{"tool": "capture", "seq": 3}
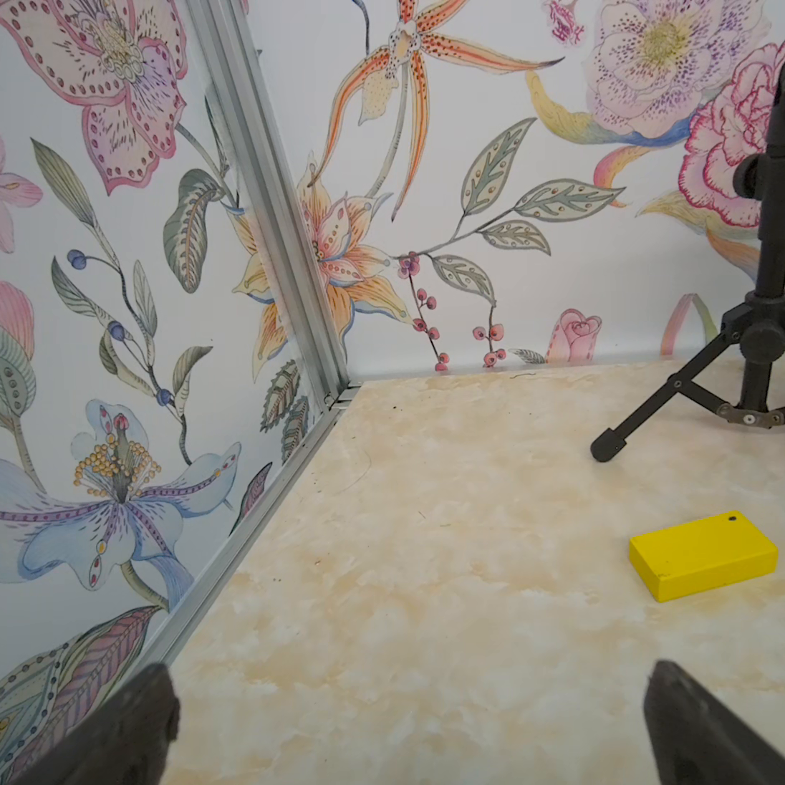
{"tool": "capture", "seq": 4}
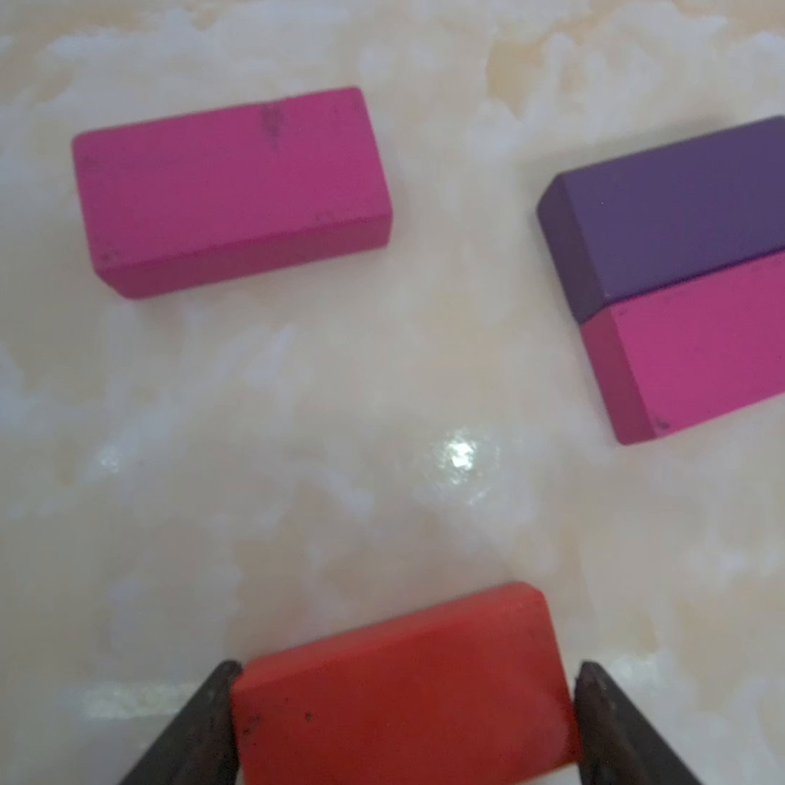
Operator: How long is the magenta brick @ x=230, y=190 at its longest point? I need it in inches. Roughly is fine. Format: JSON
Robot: {"value_in": 2}
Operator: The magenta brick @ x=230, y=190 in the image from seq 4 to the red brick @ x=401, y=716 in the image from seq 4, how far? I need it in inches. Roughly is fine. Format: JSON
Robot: {"value_in": 4}
